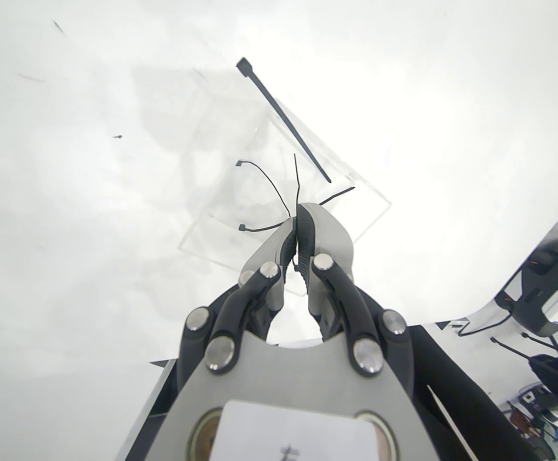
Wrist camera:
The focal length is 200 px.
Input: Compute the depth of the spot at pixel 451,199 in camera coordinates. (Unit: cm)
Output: Estimated at 19.0 cm.
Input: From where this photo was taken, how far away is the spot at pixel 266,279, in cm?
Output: 8.2 cm from the camera.
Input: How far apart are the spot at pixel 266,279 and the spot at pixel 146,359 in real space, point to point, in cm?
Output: Approximately 23.4 cm.
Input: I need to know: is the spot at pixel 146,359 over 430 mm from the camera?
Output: no
